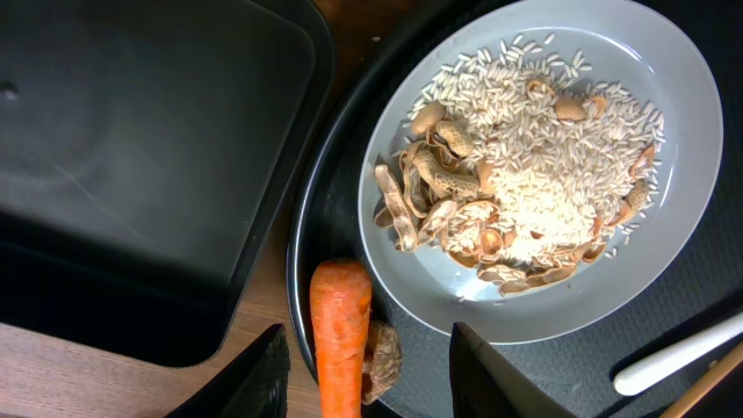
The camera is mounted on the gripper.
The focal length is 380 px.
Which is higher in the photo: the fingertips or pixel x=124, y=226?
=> In the photo, pixel x=124, y=226 appears higher than the fingertips.
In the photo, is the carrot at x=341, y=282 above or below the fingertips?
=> In the photo, the carrot at x=341, y=282 is above the fingertips.
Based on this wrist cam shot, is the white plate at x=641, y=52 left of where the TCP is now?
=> No
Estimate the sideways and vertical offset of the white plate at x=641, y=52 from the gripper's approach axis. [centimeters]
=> Go 13.1 cm right and 6.1 cm up.
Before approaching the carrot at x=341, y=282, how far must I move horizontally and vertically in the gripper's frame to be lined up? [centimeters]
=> It's 1.5 cm left and 4.7 cm down.
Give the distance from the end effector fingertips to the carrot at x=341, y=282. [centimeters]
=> approx 10.0 cm
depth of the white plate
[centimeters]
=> The camera is 18.0 cm from the white plate.
